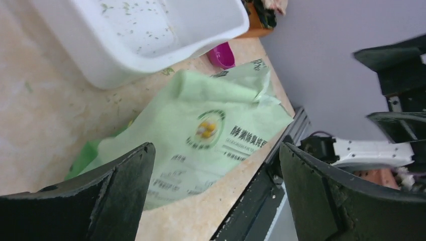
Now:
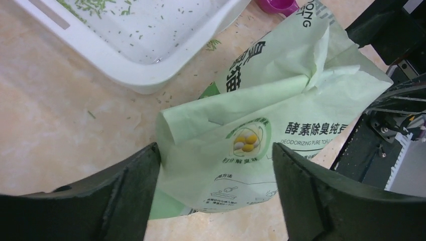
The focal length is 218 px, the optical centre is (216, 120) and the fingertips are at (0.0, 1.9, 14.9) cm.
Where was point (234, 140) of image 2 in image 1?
[199, 124]
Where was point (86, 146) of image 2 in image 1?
[8, 117]
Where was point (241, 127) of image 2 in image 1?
[209, 113]
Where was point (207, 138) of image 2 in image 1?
[191, 108]
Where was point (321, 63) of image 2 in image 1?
[265, 86]
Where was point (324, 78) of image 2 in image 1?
[263, 98]
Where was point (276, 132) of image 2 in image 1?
[226, 129]
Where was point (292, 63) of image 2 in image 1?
[248, 82]
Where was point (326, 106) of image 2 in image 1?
[258, 121]
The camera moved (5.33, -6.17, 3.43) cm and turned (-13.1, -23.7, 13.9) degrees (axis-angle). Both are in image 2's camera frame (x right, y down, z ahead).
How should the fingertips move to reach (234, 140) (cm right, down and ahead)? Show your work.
Match in image 1: (199, 124)
Lens distortion: small
With the camera's turn undone = (199, 124) rotated by (13.1, 23.7, -13.9) degrees = (287, 65)
Shift in y = 65 − 140 = -75 px
Pixels from centre = 65 − 120 = -55 px
Depth = (focal length × move down − pixels from centre × move ahead) / shift = (218 × (-6.17) − (-55) × 3.43) / (-75) = (-1345.06 − (-188.65)) / (-75) = -1156.41 / (-75) = 15.4 cm
Right of the camera = (x − centre x) × depth / focal length = (234 − 216) × 15.4 / 218 = 1.3 cm
Down from the camera = (y − centre y) × depth / focal length = (140 − 120) × 15.4 / 218 = 1.4 cm
From the fingertips = (right, down, depth) − fingertips = (1.3, 1.4, 15.4) − (0.0, 1.9, 14.9) = (1.3, -0.5, 0.5) cm
Between the fingers? maybe
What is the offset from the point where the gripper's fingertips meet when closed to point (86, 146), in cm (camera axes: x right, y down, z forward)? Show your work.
Match in image 1: (8, 117)
Lens distortion: small
With the camera's turn undone = (8, 117) rotated by (13.1, 23.7, -13.9) degrees = (134, 103)
Shift in x = 134 − 86 = 48 px
Pixels from centre = 134 − 216 = -82 px
Depth = (focal length × move right − pixels from centre × move ahead) / shift = (218 × 5.33 − (-82) × 3.43) / 48 = (1161.94 − (-281.26)) / 48 = 1443.2 / 48 = 30.1 cm
Right of the camera ≈ -18.3 cm
Down from the camera ≈ 3.7 cm
From the fingertips = (right, down, depth) − fingertips = (-18.3, 3.7, 30.1) − (0.0, 1.9, 14.9) = (-18.3, 1.8, 15.2) cm
Between the fingers? no
